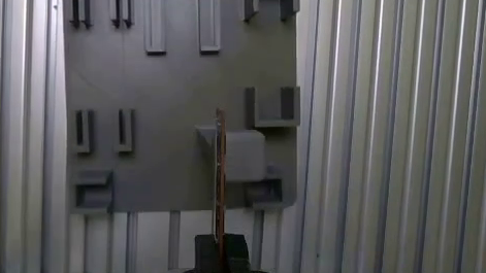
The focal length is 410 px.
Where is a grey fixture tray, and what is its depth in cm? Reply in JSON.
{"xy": [167, 46], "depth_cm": 36.0}
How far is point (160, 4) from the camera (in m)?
0.351
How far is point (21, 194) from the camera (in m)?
0.369
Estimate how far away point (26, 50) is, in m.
0.362
